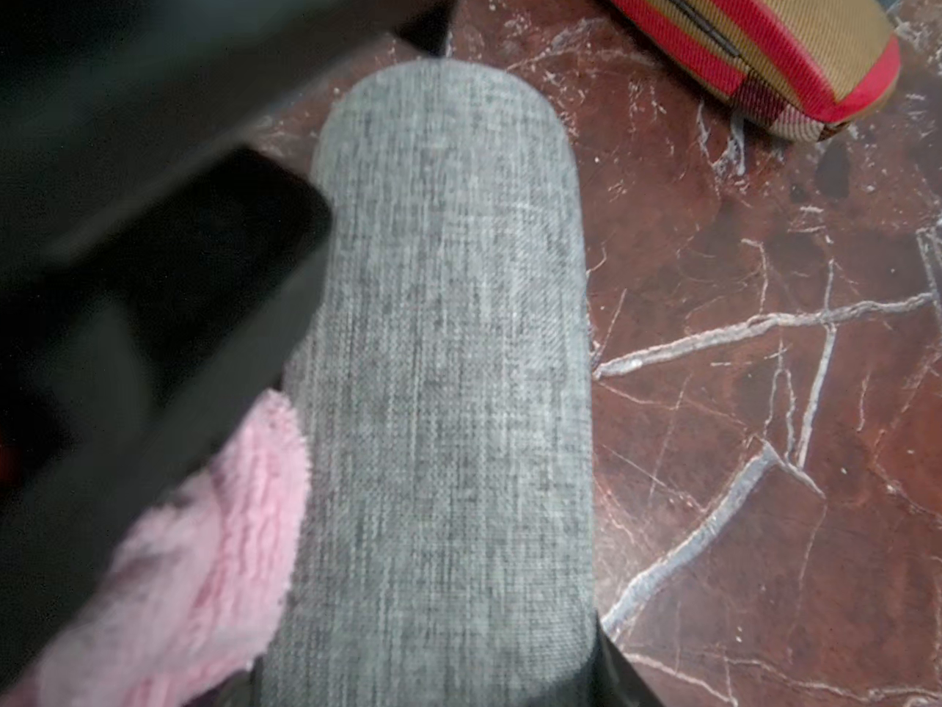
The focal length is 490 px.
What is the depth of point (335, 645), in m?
0.083
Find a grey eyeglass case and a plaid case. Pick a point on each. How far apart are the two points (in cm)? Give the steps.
Grey eyeglass case: pixel (441, 434), depth ≈ 8.8 cm
Plaid case: pixel (747, 21), depth ≈ 15.3 cm
Difference in the image plane ≈ 14.9 cm
Depth difference = 15.3 - 8.8 = 6.5 cm
Straight-line distance = sqrt(difference in the image plane^2 + depth difference^2) = sqrt(14.9^2 + 6.5^2) = 16.3 cm
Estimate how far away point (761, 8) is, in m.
0.149
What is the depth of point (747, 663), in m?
0.131
